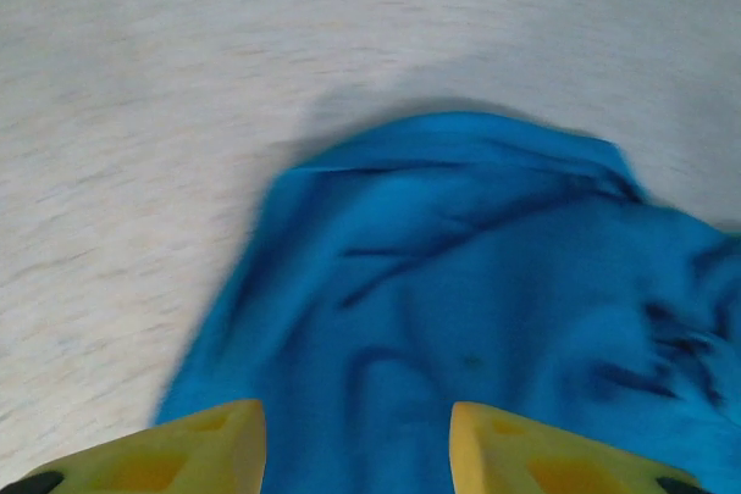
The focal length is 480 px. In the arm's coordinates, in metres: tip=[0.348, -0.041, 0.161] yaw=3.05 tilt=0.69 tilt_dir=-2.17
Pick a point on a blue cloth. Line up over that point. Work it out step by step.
Blue cloth: pixel (449, 259)
Spot straight below the gripper: (252, 359)
Offset right in the picture ≈ 0.103 m
Offset up in the picture ≈ 0.050 m
Picture right, in the arm's axes = (cos(yaw), sin(yaw)) = (cos(3.05), sin(3.05)) = (-0.996, 0.091)
Picture up, in the arm's axes = (-sin(yaw), cos(yaw)) = (-0.091, -0.996)
Move = offset right × picture right + offset up × picture up = 0.103 × (-0.996, 0.091) + 0.050 × (-0.091, -0.996) = (-0.107, -0.040) m
Goal = tip + move = (0.348, -0.041) + (-0.107, -0.040) = (0.241, -0.081) m
Length of the move = √((-0.107)² + (-0.040)²) = 0.114 m
Already lined up (within 0.02 m)? 0.114 ≥ 0.02, so no
